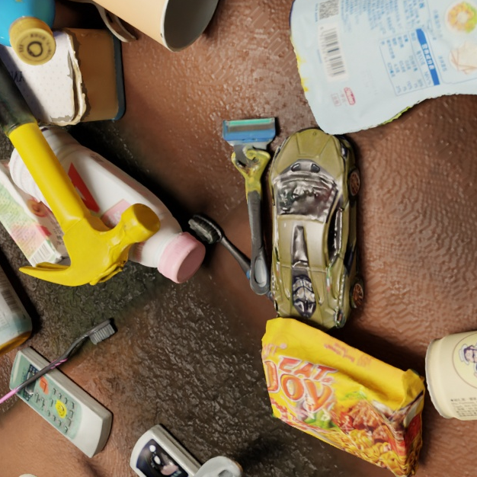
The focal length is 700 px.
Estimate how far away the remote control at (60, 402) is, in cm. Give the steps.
Edges: (13, 362), (106, 441)
True size across the view ≈ 13.1 cm
Apparent size = √((106 − 13)² + (441 − 362)²) = 122 px
Distance = focal length × true size / apparent size = 700 × 13.1 / 122 = 75.2 cm
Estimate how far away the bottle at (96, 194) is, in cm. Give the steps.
Edges: (16, 148), (194, 273)
True size across the view ≈ 19.3 cm
Apparent size = √((194 − 16)² + (273 − 148)²) = 218 px
Distance = focal length × true size / apparent size = 700 × 19.3 / 218 = 62.0 cm
